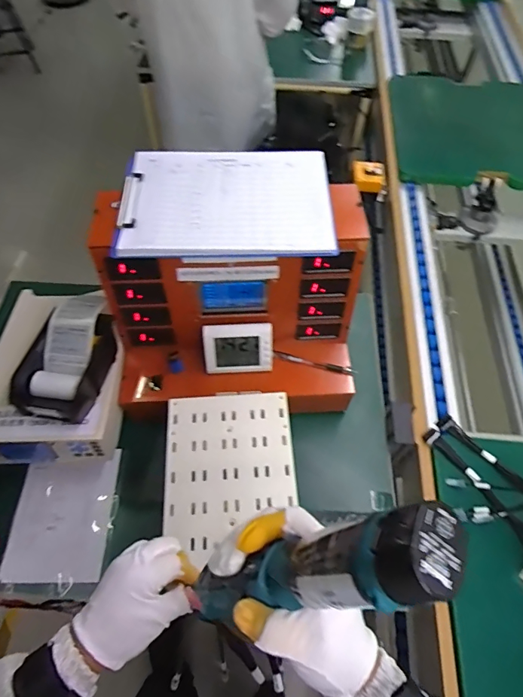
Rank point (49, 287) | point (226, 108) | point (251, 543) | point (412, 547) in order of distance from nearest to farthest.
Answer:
point (412, 547)
point (251, 543)
point (49, 287)
point (226, 108)

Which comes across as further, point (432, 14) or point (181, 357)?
point (432, 14)

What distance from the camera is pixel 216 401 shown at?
0.652 metres

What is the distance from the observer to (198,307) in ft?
2.324

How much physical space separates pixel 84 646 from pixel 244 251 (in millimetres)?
484

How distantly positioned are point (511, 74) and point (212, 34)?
1.074m

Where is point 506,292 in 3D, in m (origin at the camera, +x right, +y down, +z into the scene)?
(0.817, -0.187, 1.452)

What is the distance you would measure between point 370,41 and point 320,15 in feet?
0.908

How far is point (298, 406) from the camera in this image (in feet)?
2.548

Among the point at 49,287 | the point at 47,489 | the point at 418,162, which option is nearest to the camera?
the point at 47,489

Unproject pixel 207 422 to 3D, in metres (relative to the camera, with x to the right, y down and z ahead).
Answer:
(-0.078, 0.108, 0.631)

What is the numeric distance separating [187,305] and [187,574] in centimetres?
40.4

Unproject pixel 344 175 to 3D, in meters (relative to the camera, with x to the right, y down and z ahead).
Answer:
(0.282, -0.585, 1.474)

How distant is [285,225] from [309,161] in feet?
0.458

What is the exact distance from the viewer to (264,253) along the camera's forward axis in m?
0.621

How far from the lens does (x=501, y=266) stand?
1.489 meters

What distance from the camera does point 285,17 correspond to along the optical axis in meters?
1.255

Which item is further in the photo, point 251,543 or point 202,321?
point 202,321

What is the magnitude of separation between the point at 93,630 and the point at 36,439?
0.330 metres

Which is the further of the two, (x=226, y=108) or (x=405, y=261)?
(x=226, y=108)

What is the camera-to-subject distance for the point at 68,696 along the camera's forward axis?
0.357 meters

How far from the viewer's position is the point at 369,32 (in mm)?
1559

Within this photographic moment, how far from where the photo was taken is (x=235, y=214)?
635mm
